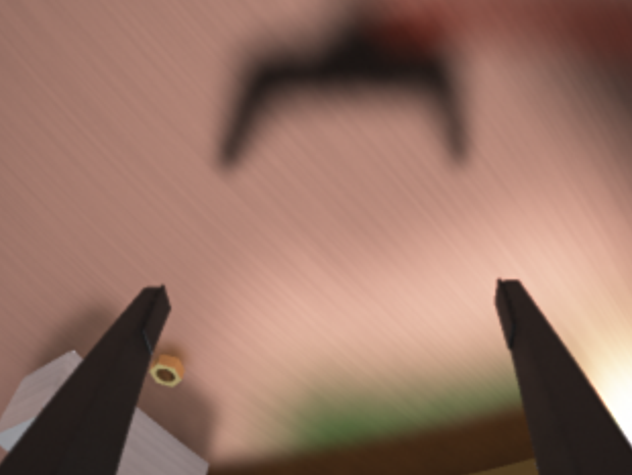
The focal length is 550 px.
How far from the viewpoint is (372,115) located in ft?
0.416

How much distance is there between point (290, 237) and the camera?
147 millimetres

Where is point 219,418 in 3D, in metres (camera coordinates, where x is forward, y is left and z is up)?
(0.193, 0.036, -0.066)

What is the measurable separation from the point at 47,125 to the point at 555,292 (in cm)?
15.0

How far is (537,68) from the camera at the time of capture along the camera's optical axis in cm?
11.6

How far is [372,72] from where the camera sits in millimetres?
121

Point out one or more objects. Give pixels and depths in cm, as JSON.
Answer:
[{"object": "nut", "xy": [164, 374], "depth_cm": 17.9}, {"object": "block", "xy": [145, 469], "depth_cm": 18.2}]

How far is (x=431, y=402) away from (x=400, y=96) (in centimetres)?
10.6

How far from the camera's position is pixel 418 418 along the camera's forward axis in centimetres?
18.5

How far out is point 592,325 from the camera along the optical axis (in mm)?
157

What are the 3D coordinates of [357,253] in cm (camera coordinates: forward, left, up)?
(14.8, -1.1, -0.4)

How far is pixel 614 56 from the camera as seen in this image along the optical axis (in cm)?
11.2

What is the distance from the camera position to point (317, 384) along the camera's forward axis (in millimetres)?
178
